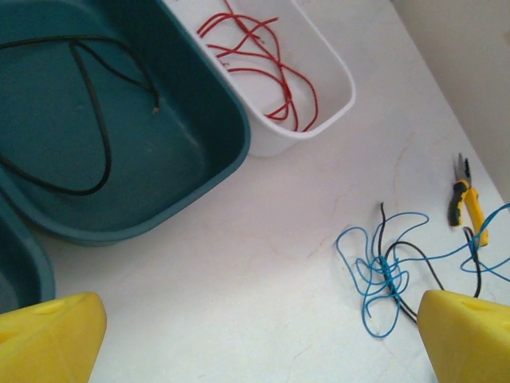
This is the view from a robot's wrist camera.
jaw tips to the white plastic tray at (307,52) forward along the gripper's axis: 33cm.
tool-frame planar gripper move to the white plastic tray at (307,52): 6cm right / 6cm up.
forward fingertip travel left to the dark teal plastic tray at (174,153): 19cm.
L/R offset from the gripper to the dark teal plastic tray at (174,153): 7cm left.
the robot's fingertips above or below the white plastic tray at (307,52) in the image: Below.
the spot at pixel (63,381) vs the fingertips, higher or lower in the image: Lower.
